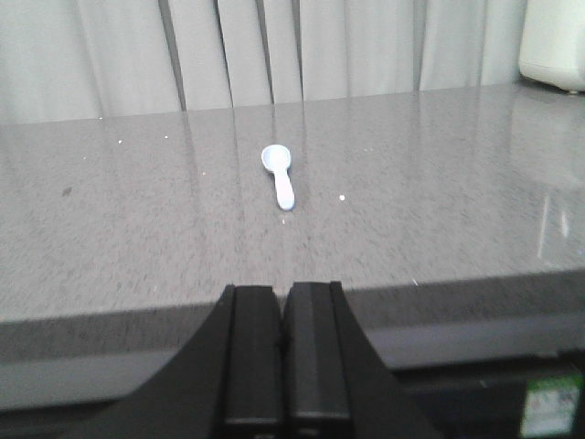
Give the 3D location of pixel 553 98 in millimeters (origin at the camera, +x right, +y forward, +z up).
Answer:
(457, 764, 175)

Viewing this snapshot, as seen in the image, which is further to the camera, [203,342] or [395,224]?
[395,224]

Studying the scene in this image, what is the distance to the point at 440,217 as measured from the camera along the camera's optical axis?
0.409 meters

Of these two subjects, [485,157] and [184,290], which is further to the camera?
[485,157]

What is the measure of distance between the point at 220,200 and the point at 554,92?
65.8 centimetres

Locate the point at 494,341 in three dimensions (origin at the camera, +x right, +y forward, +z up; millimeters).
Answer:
(166, 356, -109)

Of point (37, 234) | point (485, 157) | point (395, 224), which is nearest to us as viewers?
point (395, 224)

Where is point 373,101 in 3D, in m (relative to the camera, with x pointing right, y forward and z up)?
(0.174, 0.857, 0.190)

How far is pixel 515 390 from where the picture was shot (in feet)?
1.203

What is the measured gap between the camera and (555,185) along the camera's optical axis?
17.78 inches

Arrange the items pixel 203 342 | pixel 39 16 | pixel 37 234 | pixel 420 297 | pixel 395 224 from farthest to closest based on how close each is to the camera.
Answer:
1. pixel 39 16
2. pixel 37 234
3. pixel 395 224
4. pixel 420 297
5. pixel 203 342

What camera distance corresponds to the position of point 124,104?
0.910 metres

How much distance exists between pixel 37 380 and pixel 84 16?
72.9 cm

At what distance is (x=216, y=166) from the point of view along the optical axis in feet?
1.919

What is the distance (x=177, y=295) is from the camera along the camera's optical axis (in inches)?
13.01

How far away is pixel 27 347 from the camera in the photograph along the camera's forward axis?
1.086 ft

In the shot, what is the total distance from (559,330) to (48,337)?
1.267 feet

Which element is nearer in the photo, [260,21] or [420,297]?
[420,297]

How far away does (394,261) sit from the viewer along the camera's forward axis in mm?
350

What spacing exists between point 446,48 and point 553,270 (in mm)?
666

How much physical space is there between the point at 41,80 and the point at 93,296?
0.707 meters

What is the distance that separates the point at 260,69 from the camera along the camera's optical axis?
34.75 inches

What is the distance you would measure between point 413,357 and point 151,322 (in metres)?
0.203
